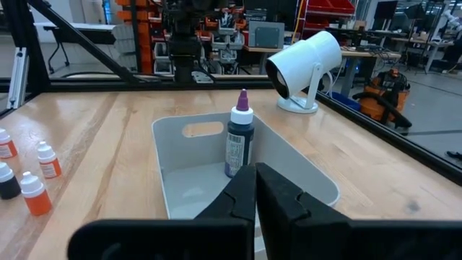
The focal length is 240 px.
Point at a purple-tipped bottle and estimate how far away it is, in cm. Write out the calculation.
Location: (240, 138)
Edge pixels: (227, 132), (252, 134)
Span in the image = √((252 − 227)² + (134 − 132)²) = 25 px
Physical span ≈ 3.1 cm
Distance = focal length × physical span / span in the image = 240 × 3.1 / 25 = 29.8 cm
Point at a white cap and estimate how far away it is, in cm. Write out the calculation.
Location: (32, 188)
Edge pixels: (28, 172), (34, 196)
Span in the image = √((34 − 28)² + (196 − 172)²) = 25 px
Physical span ≈ 2.5 cm
Distance = focal length × physical span / span in the image = 240 × 2.5 / 25 = 24.0 cm
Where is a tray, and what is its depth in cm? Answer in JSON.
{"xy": [195, 179], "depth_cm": 31.7}
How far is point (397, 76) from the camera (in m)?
2.42
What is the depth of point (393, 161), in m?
0.39
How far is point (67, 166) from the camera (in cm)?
32.8
